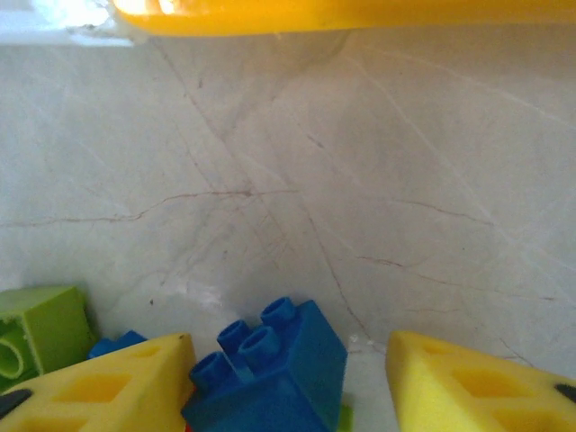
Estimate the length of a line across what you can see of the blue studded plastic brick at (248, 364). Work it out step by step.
Actual size ~ 3.8 cm
Opposite edges: (197, 364), (345, 364)
Apparent size = 345 - 197 = 148 px
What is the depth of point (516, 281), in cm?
8.6
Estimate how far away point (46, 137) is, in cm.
11.0
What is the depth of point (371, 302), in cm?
9.7
